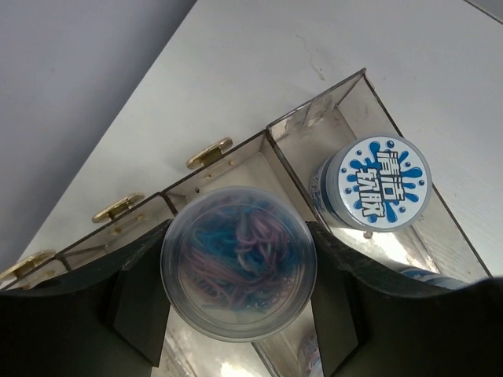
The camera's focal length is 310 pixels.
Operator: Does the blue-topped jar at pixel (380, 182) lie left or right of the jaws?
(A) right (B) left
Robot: A
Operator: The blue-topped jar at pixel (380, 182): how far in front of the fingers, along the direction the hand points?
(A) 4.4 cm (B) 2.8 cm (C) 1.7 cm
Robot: A
